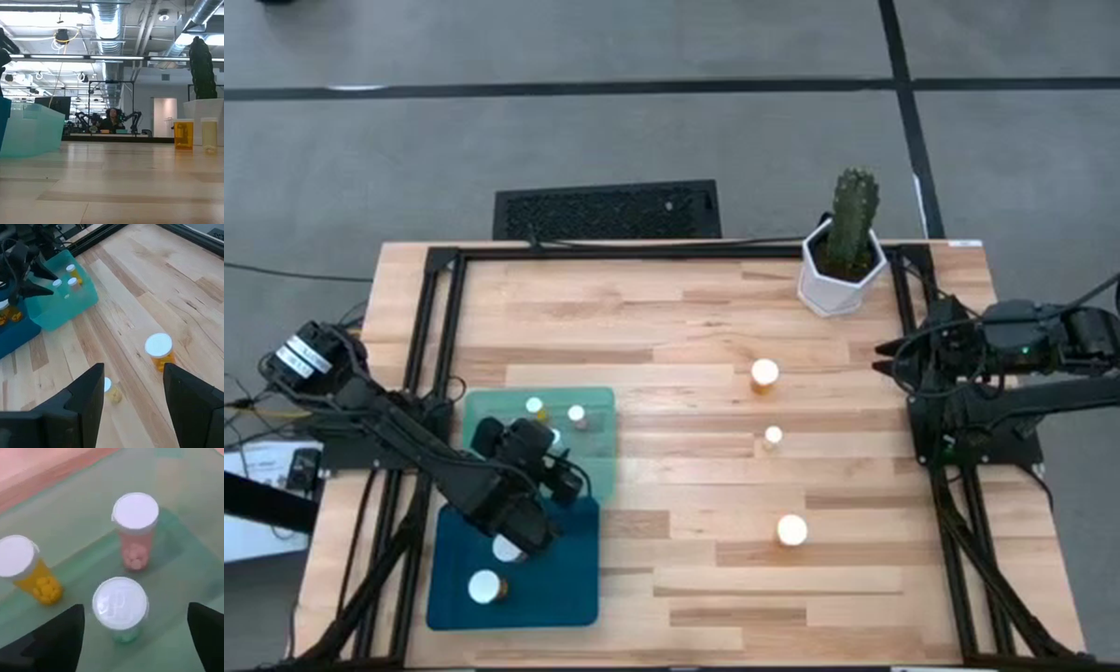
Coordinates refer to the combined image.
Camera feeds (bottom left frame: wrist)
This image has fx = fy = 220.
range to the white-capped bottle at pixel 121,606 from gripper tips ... 0.3 in
